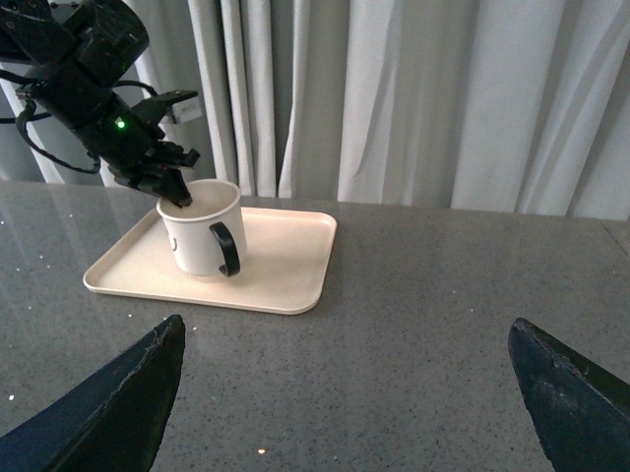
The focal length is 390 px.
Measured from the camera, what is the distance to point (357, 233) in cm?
60.1

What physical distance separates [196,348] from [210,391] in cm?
5.9

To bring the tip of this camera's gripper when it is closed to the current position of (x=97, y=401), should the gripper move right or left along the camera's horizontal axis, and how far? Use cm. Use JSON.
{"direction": "left", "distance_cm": 4.6}

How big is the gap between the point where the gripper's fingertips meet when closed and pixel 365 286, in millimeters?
396

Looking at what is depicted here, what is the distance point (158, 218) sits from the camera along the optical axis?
64.5 cm

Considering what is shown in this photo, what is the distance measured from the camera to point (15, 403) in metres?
0.355

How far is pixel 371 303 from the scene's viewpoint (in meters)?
0.464

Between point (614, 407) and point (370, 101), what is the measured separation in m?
0.537

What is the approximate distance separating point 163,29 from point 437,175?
1.596 ft

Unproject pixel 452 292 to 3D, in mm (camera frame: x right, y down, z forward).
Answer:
(168, 64, 479)

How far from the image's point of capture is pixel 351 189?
2.174ft

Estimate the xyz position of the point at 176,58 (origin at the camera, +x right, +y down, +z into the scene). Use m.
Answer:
(-0.222, -0.292, 0.623)

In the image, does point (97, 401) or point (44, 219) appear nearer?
point (97, 401)

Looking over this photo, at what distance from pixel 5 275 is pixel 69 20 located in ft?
1.234

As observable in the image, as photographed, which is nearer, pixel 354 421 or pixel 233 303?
pixel 354 421

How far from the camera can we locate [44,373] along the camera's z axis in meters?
0.383

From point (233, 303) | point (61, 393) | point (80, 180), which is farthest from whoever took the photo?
point (80, 180)

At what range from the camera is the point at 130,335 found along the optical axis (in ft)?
1.392

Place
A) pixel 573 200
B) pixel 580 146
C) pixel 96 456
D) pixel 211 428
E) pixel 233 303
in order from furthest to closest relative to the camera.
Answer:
pixel 573 200
pixel 580 146
pixel 233 303
pixel 211 428
pixel 96 456

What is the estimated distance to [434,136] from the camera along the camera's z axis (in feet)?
1.974

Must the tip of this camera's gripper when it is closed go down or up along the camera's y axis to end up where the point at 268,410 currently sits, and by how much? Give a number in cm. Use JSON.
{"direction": "down", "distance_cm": 12.8}

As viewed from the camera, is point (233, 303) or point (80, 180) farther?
point (80, 180)

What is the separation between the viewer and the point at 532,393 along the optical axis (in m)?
0.089

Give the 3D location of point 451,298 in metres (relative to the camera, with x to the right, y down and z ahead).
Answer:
(0.163, 0.069, 0.469)

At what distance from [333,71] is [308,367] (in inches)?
16.63

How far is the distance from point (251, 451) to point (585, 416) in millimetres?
295

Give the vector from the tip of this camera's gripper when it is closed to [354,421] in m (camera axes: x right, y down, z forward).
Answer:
(0.026, 0.133, 0.235)
